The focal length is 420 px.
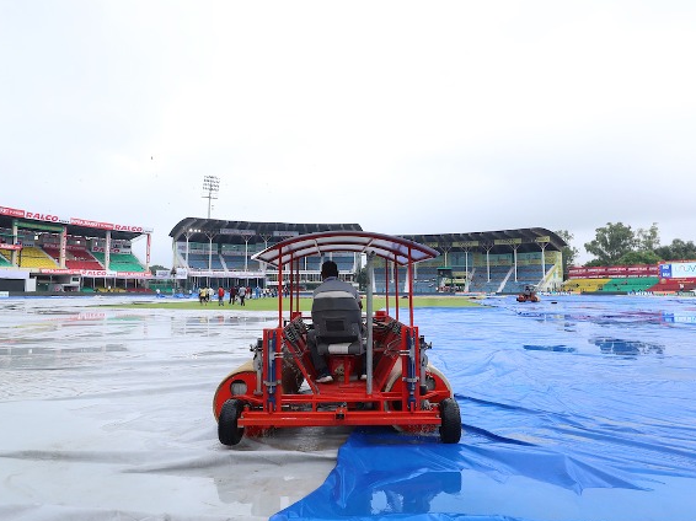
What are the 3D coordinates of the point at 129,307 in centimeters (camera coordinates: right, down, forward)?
(-1414, 310, 2724)

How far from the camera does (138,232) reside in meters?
65.1

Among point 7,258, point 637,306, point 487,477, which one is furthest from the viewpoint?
point 7,258

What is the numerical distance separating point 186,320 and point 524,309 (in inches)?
753

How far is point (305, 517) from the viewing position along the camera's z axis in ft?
7.66

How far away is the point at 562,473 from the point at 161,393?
4778 millimetres

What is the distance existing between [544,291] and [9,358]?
6296 cm

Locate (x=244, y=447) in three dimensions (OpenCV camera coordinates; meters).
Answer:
(-0.89, 1.61, 3.54)

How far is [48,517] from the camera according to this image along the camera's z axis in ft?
7.85

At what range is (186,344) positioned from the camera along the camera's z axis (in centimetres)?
1004

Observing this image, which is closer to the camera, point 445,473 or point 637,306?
point 445,473

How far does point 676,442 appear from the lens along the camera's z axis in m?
3.43

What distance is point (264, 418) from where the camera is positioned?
3.47 m

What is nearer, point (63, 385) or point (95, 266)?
point (63, 385)

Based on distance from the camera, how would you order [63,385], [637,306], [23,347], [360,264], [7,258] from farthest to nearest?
[7,258] > [637,306] > [23,347] > [63,385] > [360,264]

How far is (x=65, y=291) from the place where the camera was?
167 ft

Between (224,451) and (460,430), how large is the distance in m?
1.98

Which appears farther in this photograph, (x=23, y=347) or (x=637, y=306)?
(x=637, y=306)

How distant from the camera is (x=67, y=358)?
8.16 meters

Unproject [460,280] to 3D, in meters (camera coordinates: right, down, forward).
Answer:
(19.57, 3.58, 71.65)

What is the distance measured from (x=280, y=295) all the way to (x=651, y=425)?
3.85 metres

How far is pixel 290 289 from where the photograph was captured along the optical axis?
5.76 metres

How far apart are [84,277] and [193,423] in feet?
212
